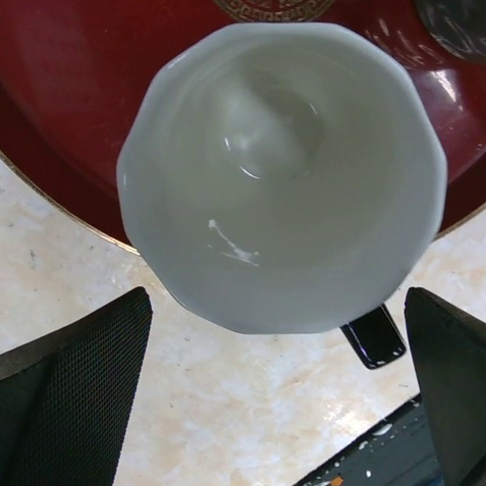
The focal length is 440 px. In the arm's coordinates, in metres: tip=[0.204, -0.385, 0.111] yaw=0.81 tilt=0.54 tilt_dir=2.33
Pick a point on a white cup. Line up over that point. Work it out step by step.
White cup: pixel (301, 271)
Where the gripper would land: (277, 298)
Offset right in the picture ≈ 0.006 m
Offset up in the picture ≈ 0.018 m
Picture right, in the arm's axes = (cos(yaw), sin(yaw)) = (cos(0.81), sin(0.81)) = (0.689, 0.724)
Picture up, in the arm's axes = (-sin(yaw), cos(yaw)) = (-0.724, 0.689)
Move = offset right · picture right + offset up · picture up = 0.006 · (0.689, 0.724) + 0.018 · (-0.724, 0.689) = (-0.009, 0.017) m
Target = tip + move = (0.204, -0.385) + (-0.009, 0.017) = (0.195, -0.368) m
Length of the move = √((-0.009)² + 0.017²) = 0.019 m
Lined up to begin with (within 0.02 m)? 0.019 < 0.02, so yes
